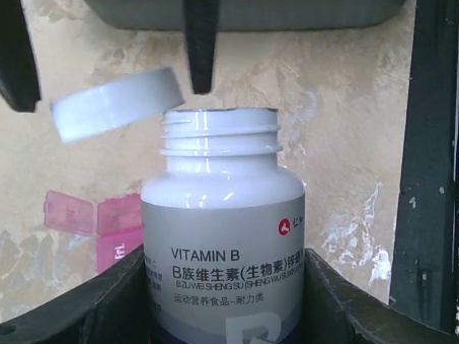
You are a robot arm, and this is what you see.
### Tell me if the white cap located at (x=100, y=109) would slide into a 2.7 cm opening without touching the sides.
Yes.

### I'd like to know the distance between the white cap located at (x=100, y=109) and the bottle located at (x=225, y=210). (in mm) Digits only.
42

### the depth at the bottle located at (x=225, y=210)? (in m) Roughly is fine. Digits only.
0.10

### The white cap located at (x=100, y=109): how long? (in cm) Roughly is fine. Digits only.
4

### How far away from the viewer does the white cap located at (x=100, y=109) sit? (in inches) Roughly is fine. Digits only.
4

